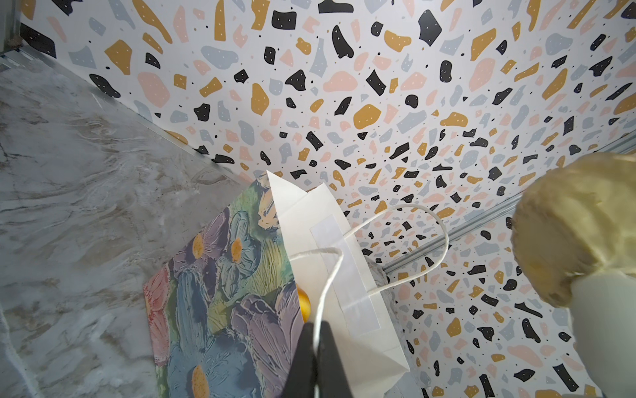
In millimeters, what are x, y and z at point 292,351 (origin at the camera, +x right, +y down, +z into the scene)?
(-15, 89, 147)

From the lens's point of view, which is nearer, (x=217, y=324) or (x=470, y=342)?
(x=217, y=324)

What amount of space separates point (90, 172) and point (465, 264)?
104.3cm

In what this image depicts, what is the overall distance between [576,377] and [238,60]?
1037 mm

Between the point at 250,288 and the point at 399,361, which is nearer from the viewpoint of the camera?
the point at 250,288

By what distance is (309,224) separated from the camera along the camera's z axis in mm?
270

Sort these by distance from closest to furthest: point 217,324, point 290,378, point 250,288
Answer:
point 290,378
point 250,288
point 217,324

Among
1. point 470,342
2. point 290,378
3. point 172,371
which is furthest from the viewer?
point 470,342

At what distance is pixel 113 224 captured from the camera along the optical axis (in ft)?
1.072

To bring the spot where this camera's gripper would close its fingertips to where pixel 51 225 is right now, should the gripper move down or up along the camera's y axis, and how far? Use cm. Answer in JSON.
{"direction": "up", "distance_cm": 3.0}

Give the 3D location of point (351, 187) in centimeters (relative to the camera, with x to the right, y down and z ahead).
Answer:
(11.2, -5.7, 67.3)

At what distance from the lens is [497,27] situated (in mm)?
428

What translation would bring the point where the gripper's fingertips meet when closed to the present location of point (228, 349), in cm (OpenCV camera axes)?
(-7.6, 6.6, 9.9)

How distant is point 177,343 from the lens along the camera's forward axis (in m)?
0.257

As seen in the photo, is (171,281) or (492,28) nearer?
(171,281)

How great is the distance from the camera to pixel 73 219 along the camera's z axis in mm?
297

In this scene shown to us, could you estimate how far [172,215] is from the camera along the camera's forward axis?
0.399 m

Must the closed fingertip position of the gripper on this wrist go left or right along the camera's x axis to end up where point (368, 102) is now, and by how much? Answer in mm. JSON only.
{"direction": "right", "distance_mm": 121}

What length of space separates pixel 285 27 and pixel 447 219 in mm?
778

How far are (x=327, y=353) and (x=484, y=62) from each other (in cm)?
62.6

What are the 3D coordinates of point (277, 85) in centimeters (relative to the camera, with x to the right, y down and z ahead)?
(-7.6, -23.2, 45.0)

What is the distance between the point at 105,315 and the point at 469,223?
3.348 ft

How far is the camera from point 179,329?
0.258m

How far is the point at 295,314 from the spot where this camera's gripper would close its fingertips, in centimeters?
6.2

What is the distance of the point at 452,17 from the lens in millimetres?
408

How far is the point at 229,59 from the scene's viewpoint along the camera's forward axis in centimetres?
41.4

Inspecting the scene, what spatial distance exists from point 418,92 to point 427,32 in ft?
0.339
